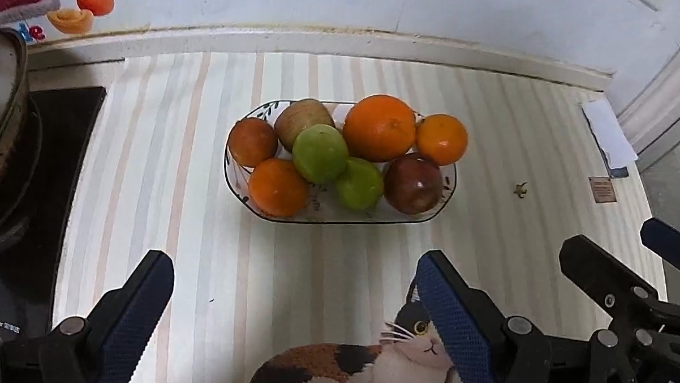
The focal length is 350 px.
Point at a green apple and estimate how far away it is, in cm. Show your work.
Position in the image: (320, 149)
Edges: (306, 128), (334, 178)
Apparent span = √((334 − 306)² + (178 − 128)²) = 57 px
True span ≈ 5.8 cm
Depth = focal length × true span ÷ apparent span = 350 × 5.8 ÷ 57 = 35.6 cm
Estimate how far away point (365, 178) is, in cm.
35.9
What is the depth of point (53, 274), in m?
0.333
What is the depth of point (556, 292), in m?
0.347
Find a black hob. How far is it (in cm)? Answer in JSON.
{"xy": [6, 272], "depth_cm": 32.1}
